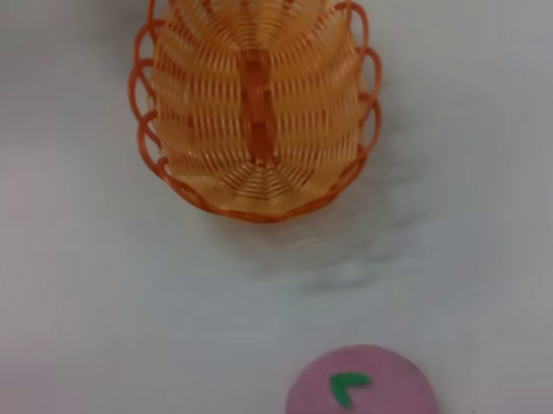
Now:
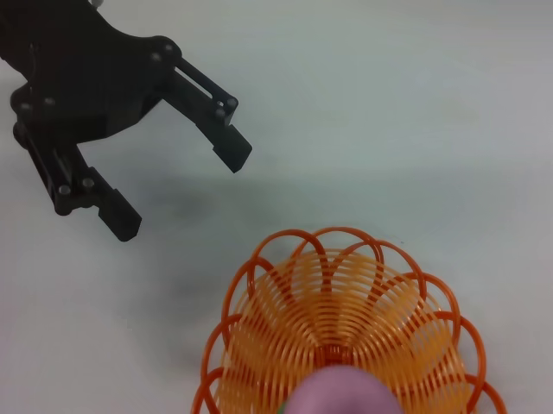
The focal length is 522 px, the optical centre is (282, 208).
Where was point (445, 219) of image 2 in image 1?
out of view
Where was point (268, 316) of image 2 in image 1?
[192, 27]
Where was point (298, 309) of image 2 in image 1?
[220, 22]
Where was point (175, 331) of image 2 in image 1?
[116, 55]
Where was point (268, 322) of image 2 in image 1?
[192, 32]
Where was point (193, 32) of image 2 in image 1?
out of view
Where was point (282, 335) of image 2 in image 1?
[207, 44]
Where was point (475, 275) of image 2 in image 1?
out of view
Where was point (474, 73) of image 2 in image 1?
out of view
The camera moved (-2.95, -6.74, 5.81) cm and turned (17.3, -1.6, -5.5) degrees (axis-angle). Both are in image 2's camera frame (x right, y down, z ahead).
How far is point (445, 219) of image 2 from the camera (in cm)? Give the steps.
Same point in image 1: out of view, so can't triangulate
Estimated depth: about 33.8 cm
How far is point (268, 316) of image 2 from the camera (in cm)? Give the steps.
Same point in image 1: (192, 27)
Lens distortion: small
Without the rotation = (192, 27) rotated by (-17.3, 1.6, 5.5) degrees = (221, 185)
Shift in y = 185 - 316 = -131 px
Pixels from centre = 185 - 208 = -23 px
Depth = (focal length * move down - pixels from centre * move ahead) / shift = (522 * (-6.74) - (-23) * 5.81) / (-131) = (-3518.28 - (-133.63)) / (-131) = -3384.65 / (-131) = 25.8 cm
